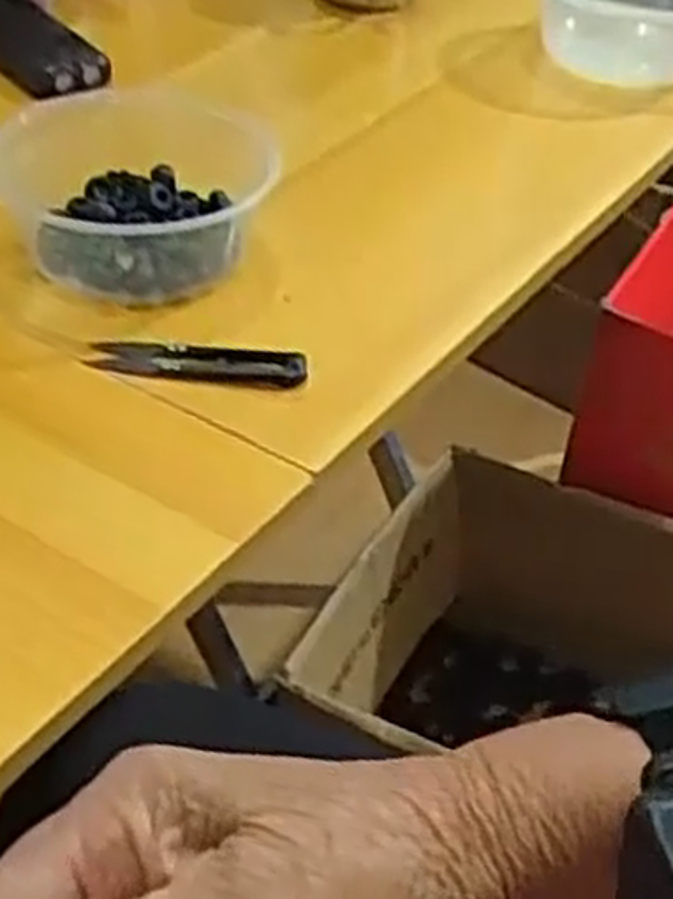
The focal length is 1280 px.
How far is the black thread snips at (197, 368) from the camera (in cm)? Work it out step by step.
Opposite edges: (86, 357), (308, 372)
Real span ≈ 10.4 cm
Apparent span = √((308 − 86)² + (372 − 357)²) = 223 px
Depth = focal length × real span / apparent span = 1280 × 10.4 / 223 = 59.7 cm
